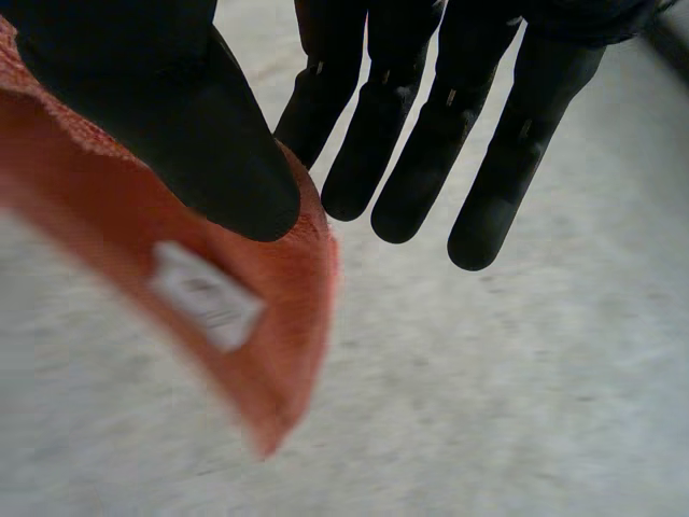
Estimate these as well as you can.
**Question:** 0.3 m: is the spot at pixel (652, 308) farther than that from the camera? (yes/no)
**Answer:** yes

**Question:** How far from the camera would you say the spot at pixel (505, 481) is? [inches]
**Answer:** 23.0 in

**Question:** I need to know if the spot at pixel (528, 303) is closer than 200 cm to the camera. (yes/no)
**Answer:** yes

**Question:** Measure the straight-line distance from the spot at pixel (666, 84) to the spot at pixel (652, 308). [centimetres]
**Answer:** 67.0 cm

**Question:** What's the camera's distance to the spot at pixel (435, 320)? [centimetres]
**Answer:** 62.6 cm

